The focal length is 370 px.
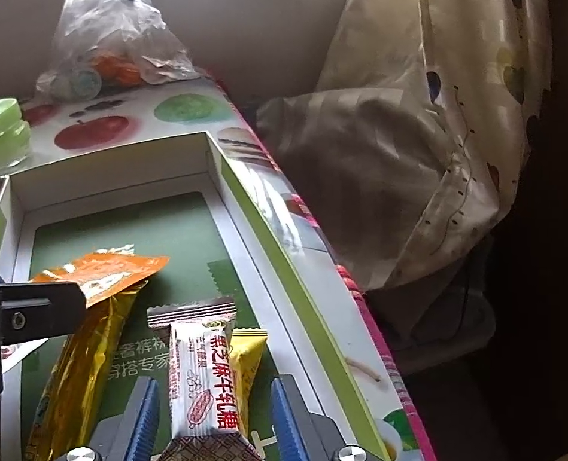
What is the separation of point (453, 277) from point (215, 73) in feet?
1.74

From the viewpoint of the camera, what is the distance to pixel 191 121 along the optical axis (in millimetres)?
358

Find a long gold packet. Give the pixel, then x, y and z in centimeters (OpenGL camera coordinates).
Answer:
(78, 379), at (-8.2, -5.9, -12.2)

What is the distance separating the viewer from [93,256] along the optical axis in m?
0.18

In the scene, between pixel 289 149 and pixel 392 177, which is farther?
pixel 289 149

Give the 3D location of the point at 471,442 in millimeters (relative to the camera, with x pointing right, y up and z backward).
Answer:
(437, -426, -631)

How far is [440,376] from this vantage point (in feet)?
2.46

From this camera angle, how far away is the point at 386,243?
52.1 cm

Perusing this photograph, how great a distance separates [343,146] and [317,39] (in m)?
0.24

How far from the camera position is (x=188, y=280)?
0.621 feet

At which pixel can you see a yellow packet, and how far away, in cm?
[246,362], 14.0 cm

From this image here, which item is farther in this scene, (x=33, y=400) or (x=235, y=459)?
(x=33, y=400)

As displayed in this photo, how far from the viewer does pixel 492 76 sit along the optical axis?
42.5 centimetres

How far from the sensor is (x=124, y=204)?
23.6cm

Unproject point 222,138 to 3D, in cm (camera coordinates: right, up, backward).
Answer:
(-5.3, 8.5, -32.7)

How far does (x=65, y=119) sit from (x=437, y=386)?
0.85 m

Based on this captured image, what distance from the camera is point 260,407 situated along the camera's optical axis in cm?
13.9

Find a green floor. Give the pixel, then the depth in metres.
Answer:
[117, 241], 0.207 metres

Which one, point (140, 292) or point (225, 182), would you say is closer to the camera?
point (140, 292)

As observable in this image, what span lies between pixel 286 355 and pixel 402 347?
473 millimetres
